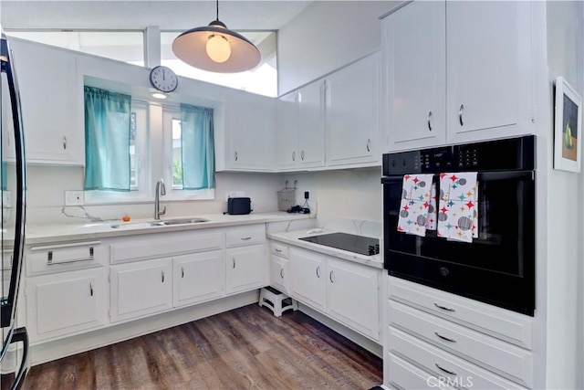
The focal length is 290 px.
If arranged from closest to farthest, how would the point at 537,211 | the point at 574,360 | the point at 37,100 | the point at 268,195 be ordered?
the point at 537,211
the point at 574,360
the point at 37,100
the point at 268,195

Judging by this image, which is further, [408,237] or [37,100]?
[37,100]

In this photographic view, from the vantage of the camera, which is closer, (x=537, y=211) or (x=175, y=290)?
(x=537, y=211)

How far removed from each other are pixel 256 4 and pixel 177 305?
2.97 meters

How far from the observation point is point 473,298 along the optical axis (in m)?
1.30

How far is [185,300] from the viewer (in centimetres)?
237

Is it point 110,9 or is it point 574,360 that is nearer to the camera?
point 574,360

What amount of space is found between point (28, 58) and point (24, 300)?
1602 millimetres

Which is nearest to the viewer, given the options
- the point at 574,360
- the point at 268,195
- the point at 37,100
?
the point at 574,360

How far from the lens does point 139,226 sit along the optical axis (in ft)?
7.50

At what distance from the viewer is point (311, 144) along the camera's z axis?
2711 mm

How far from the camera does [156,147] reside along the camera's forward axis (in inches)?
112

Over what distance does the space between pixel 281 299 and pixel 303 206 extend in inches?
41.8

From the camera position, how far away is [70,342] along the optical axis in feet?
6.64

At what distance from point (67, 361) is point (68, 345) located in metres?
0.10

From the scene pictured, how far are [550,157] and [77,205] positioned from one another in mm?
3099

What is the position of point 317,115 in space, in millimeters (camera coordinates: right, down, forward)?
(232, -735, 2639)

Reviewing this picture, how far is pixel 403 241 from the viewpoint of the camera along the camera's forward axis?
1.59 m

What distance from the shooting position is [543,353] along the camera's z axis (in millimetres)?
1114

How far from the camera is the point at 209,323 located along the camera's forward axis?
2504mm

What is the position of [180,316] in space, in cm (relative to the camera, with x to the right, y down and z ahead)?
(-98, 106, 249)

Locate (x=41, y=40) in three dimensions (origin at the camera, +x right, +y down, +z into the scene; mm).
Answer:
(-2164, -1332, 2463)

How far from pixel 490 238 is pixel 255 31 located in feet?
11.5
